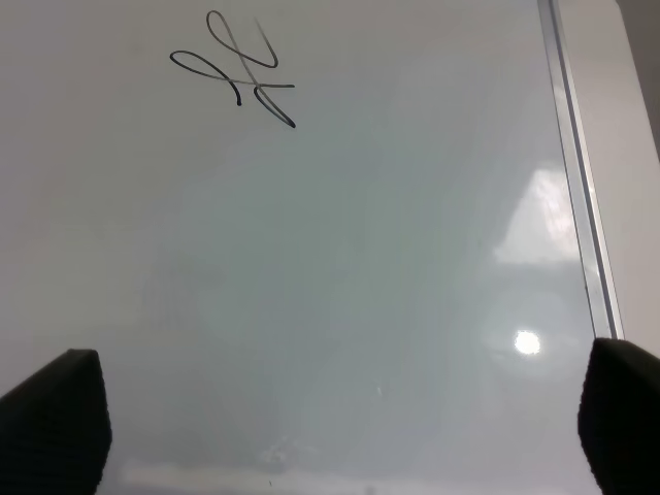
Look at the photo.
Q: At what distance from the camera does the notes near [258, 86] appear? Reply in plain English.
A: That's 55.3 centimeters.
Q: Tell me how far into the scene pixel [320, 374] sits, measured from the camera. Reply in plain English.
A: The depth is 39.8 centimeters.
Q: does pixel [191, 18] exceed 40 centimeters in distance from the camera
A: yes
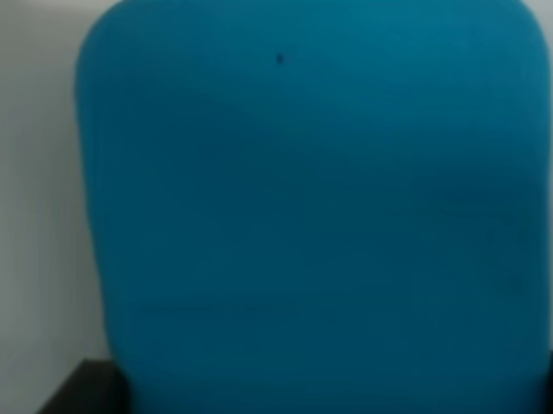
Q: At what distance from the camera does pixel [32, 112] appear? Reply in plain English.
A: That's 14.0 centimeters.
Q: Tell me how far into the scene the eraser near [320, 271] sits, measured from the camera. Reply in plain English.
A: The depth is 11.0 centimeters.
Q: does pixel [268, 130] exceed 5 centimeters in distance from the camera
A: yes
